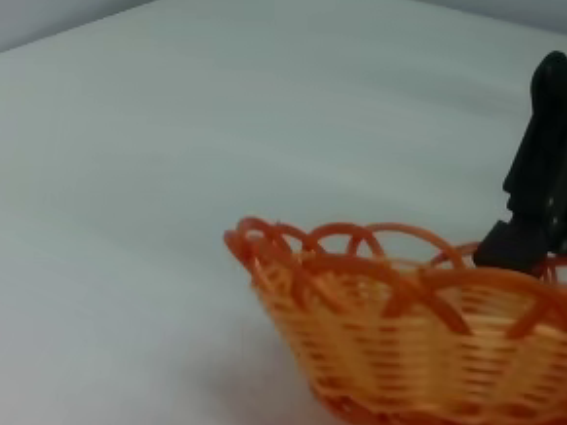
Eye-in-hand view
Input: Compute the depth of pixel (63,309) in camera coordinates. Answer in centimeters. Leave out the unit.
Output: 42.2
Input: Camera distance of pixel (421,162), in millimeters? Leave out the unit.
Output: 593
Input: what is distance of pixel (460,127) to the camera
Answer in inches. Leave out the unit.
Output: 25.3
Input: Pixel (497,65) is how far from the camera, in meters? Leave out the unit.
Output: 0.753
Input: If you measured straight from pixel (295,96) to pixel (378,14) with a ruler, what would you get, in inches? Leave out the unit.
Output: 7.7
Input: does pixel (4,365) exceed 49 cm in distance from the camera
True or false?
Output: False.
